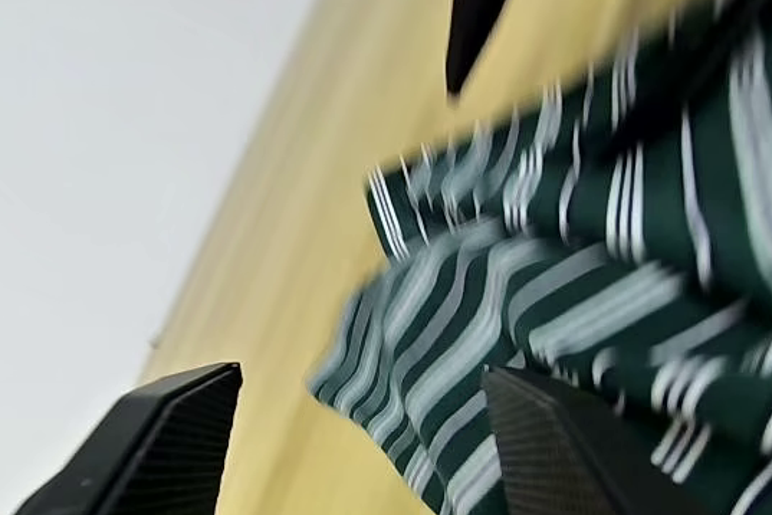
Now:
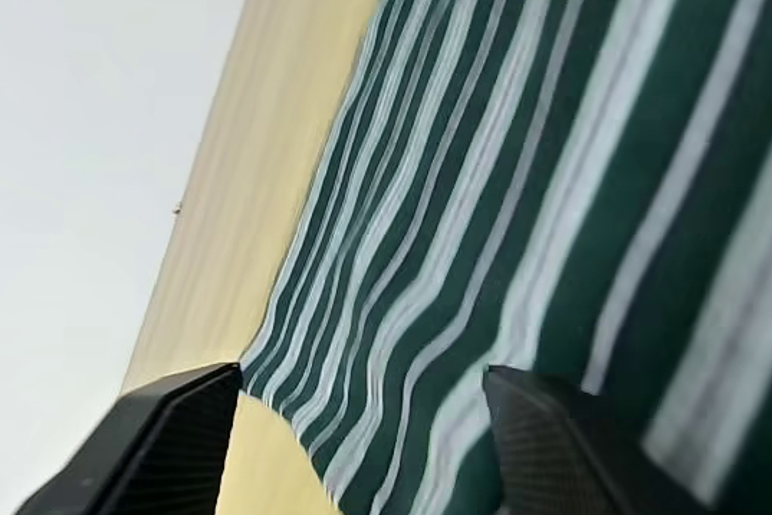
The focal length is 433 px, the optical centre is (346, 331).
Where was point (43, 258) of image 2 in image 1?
[7, 399]
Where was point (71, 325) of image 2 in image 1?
[26, 468]
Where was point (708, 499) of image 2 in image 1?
on the gripper
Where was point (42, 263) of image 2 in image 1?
[5, 405]
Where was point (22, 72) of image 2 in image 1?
[13, 228]
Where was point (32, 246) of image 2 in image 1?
out of view
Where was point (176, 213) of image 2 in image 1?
[149, 350]
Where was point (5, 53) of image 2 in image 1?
out of view
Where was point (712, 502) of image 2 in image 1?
on the gripper
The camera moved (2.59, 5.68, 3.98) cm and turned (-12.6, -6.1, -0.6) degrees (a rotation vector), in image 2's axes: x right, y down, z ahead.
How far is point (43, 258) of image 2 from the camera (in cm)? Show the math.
Match in image 1: (7, 399)
Lens distortion: small
Without the rotation = (7, 399) rotated by (12.6, 6.1, 0.6) degrees = (78, 299)
Shift in y = 299 - 258 = 41 px
Pixels from centre = 299 - 331 = -32 px
Depth = (focal length * move down - pixels from centre * move ahead) / shift = (433 * 5.68 - (-32) * 3.98) / 41 = (2459.44 - (-127.36)) / 41 = 2586.8 / 41 = 63.1 cm
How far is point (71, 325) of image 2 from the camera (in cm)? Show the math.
Match in image 1: (26, 468)
Lens distortion: small
Without the rotation = (26, 468) rotated by (12.6, 6.1, 0.6) degrees = (102, 360)
Shift in y = 360 - 325 = 35 px
Pixels from centre = 360 - 331 = 29 px
Depth = (focal length * move down - pixels from centre * move ahead) / shift = (433 * 5.68 - 29 * 3.98) / 35 = (2459.44 - 115.42) / 35 = 2344.02 / 35 = 67.0 cm
